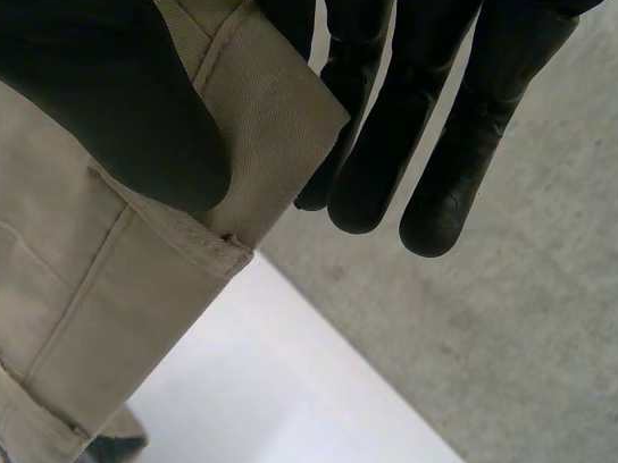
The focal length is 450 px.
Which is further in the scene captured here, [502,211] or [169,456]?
[502,211]

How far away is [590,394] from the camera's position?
614mm

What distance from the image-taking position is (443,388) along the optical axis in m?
0.69

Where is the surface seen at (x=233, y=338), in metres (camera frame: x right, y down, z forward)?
(-0.092, 0.131, 0.541)

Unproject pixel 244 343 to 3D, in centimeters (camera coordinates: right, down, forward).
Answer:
(-8.0, 13.9, 54.8)

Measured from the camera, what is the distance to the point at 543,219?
60.9 centimetres

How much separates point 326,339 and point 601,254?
0.39m

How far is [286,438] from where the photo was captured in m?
0.47

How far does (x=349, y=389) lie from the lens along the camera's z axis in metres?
0.62

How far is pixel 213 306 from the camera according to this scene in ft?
1.85

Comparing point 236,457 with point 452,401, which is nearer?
point 236,457

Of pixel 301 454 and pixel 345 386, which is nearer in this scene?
pixel 301 454

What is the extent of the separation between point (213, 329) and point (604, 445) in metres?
0.56

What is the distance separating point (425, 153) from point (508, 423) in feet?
1.36

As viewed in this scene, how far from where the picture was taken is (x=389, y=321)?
70.6 centimetres

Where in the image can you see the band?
[262,121]

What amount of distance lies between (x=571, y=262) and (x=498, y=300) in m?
0.11

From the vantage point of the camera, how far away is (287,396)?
0.53 meters
